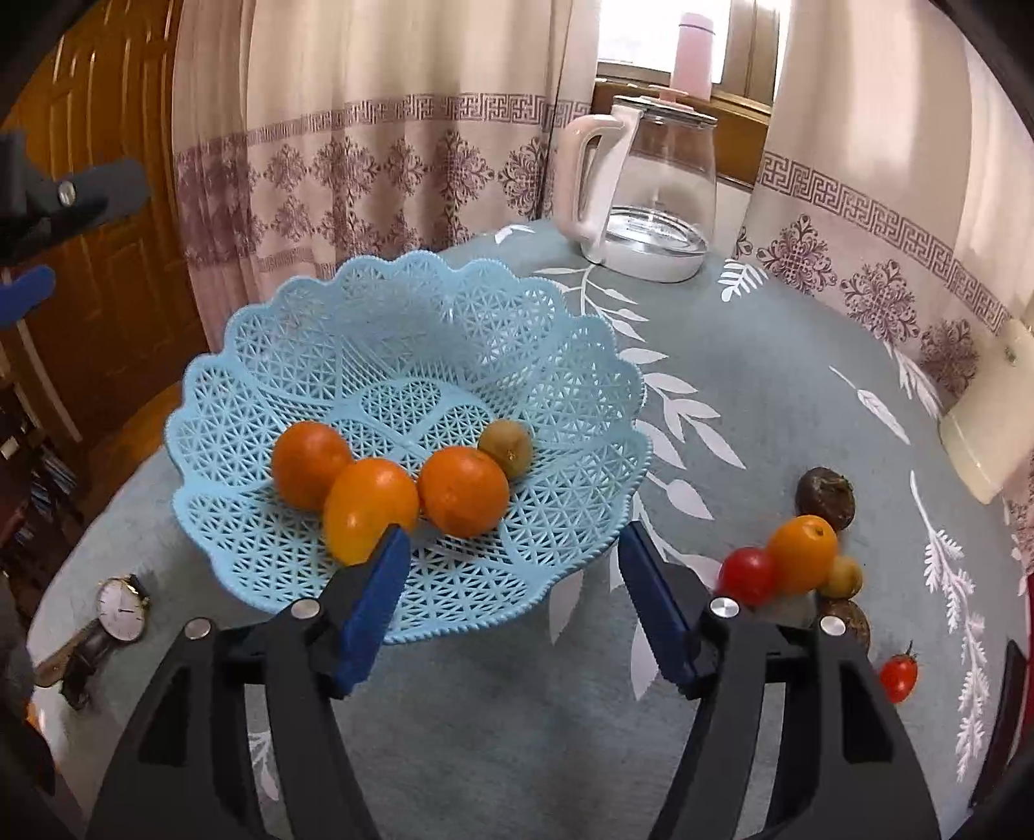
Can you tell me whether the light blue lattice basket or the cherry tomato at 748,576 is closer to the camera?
The cherry tomato
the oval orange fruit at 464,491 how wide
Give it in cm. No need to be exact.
About 4 centimeters
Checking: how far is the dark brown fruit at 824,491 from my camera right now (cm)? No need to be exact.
About 17 centimeters
